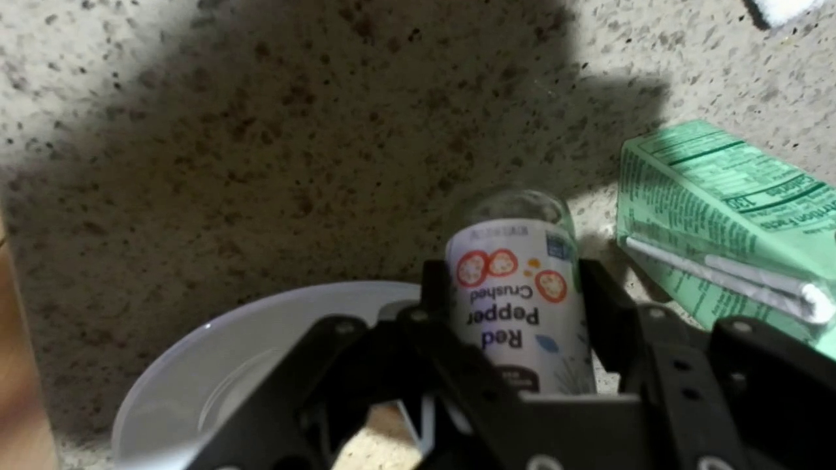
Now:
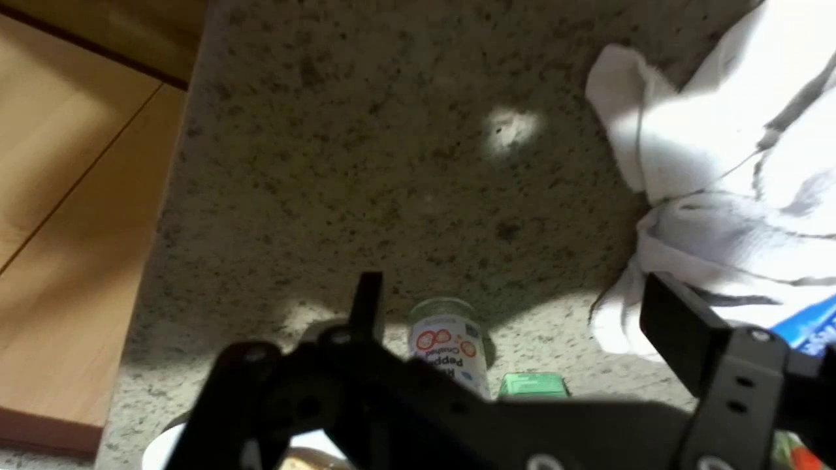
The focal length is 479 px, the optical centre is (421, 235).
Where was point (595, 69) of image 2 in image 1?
out of view
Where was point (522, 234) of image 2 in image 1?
out of view
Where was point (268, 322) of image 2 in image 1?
[231, 117]
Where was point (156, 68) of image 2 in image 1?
hidden
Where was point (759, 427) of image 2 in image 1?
on the gripper
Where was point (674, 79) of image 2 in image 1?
out of view
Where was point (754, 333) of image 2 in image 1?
on the gripper
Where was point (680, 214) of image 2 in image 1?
out of view
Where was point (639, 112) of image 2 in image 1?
out of view
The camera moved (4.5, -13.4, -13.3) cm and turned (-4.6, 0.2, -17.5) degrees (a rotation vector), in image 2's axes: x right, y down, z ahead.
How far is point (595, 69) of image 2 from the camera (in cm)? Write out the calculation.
Match in image 1: out of view, so can't triangulate
Depth: about 20.2 cm
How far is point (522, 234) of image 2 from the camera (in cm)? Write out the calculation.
Match in image 1: out of view, so can't triangulate
Depth: about 26.9 cm
